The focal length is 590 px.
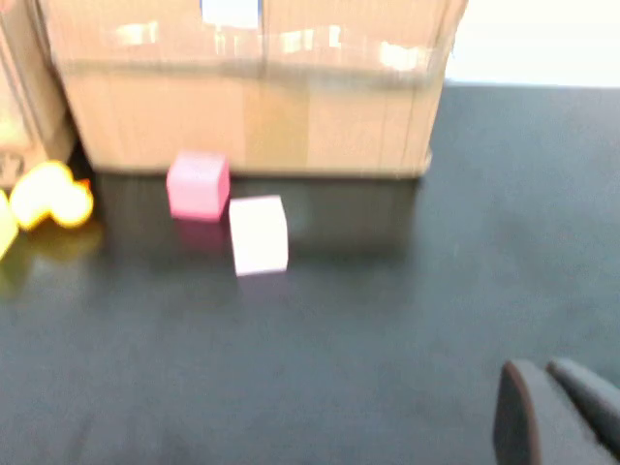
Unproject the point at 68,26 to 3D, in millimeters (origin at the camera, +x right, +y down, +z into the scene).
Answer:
(-162, -148, 401)

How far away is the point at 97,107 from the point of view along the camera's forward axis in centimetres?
46.3

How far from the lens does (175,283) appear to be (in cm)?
41.3

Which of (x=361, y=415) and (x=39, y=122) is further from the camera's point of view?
(x=39, y=122)

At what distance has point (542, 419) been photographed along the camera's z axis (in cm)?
9.3

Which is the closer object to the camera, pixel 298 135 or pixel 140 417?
pixel 140 417

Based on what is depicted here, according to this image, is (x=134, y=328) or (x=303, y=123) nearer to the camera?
(x=134, y=328)

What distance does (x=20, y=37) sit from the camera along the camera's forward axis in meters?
0.419

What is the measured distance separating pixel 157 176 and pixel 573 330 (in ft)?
1.135

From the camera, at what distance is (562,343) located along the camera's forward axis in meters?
0.394

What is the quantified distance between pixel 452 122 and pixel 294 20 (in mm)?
252

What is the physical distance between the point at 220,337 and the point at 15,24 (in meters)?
0.260

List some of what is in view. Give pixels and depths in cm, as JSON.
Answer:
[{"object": "pink cube", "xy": [199, 185], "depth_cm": 45.3}]

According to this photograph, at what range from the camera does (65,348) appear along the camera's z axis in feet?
1.204

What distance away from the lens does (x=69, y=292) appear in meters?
0.401

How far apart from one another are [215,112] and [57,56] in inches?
4.64

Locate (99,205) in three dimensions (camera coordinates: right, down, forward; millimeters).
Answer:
(-166, -31, 470)

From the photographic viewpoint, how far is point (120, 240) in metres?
0.442
